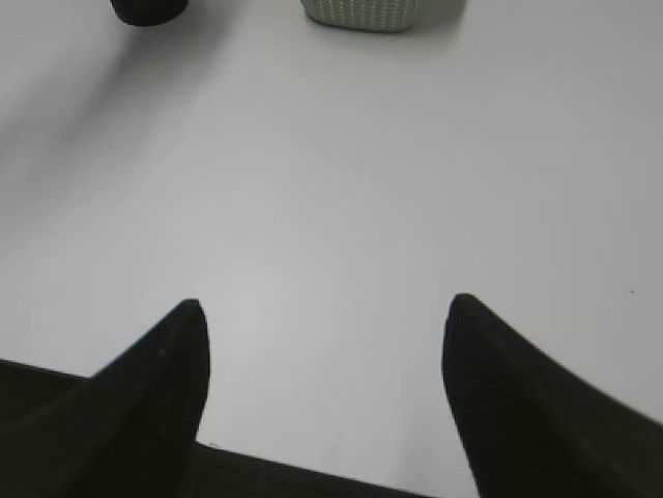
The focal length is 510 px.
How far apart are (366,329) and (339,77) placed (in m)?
0.241

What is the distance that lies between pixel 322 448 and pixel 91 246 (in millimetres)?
226

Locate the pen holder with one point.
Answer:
(151, 9)

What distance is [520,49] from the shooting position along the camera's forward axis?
1.576 feet

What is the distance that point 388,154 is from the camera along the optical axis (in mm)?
423

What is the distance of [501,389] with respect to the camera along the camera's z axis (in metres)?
0.088

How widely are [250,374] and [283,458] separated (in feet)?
0.183

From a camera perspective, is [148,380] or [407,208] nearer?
[148,380]

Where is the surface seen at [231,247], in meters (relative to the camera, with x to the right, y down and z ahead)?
(-0.077, 0.013, 0.382)

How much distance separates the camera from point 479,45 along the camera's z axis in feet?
1.590

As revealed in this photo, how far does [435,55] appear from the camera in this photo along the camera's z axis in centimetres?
48.0

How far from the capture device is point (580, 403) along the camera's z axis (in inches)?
3.00

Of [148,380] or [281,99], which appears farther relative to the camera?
[281,99]

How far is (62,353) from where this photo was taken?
0.345m

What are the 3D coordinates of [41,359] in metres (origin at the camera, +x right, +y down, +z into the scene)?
(-0.195, 0.086, 0.343)

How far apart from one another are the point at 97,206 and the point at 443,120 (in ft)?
0.963

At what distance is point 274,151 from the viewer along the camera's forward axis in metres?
0.427
